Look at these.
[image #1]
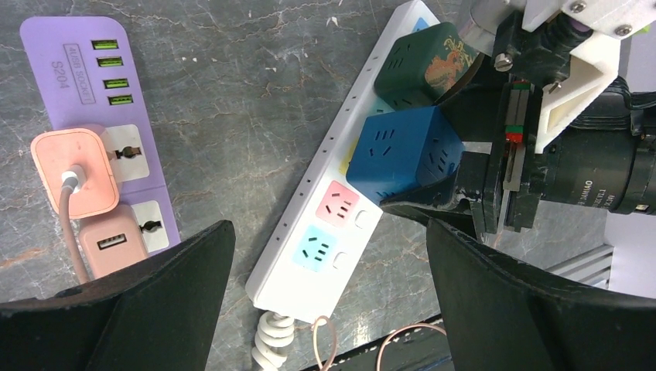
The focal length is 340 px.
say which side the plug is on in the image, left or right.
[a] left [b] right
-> [a]
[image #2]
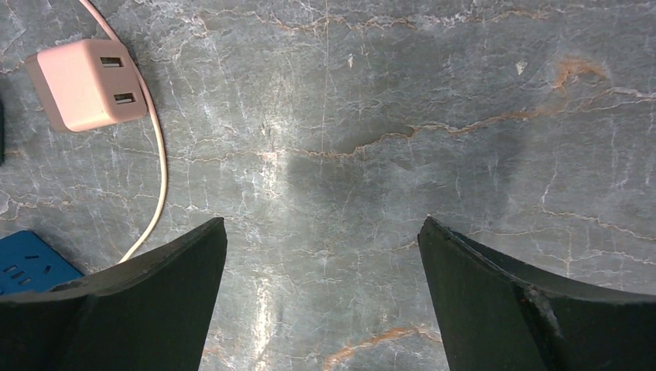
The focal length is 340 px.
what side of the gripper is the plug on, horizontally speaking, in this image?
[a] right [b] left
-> [b]
